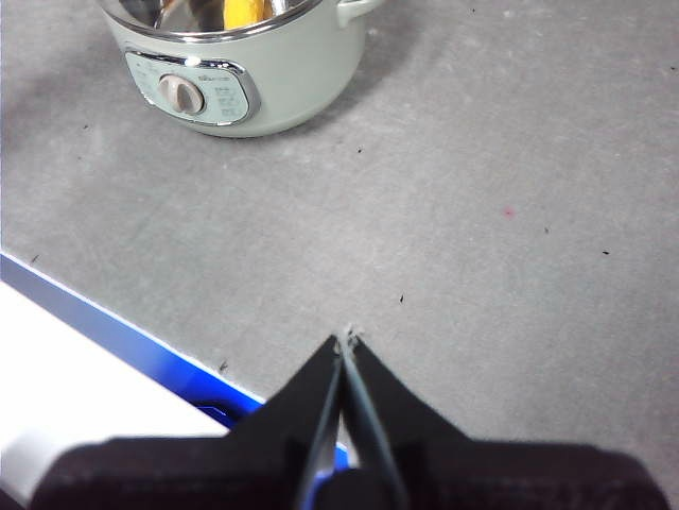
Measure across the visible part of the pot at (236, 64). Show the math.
Physical size ≈ 21.2 cm
Edge pixels: (128, 69), (357, 69)
Size in the image = 357 − 128 = 229 px
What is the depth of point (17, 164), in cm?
49.9
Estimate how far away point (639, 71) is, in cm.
50.8
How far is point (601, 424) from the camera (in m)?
0.364
